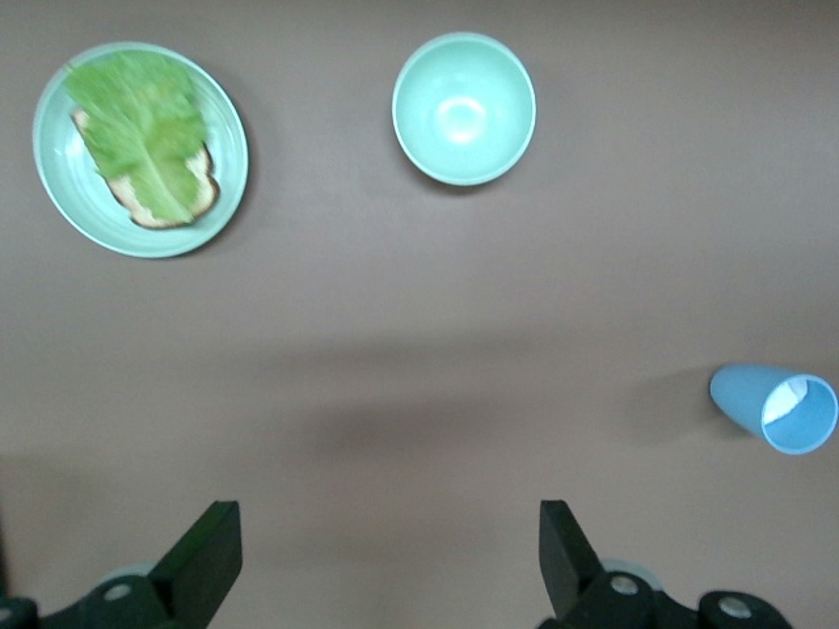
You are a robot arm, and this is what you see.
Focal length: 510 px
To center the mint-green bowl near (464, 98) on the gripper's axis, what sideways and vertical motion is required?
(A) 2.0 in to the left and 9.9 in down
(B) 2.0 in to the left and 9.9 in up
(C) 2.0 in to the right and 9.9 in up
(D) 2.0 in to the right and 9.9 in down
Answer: (C)
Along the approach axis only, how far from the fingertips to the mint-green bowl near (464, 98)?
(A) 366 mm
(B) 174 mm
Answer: (A)
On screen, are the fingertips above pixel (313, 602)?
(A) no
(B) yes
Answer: (B)
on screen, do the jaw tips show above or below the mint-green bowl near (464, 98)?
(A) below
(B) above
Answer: (A)
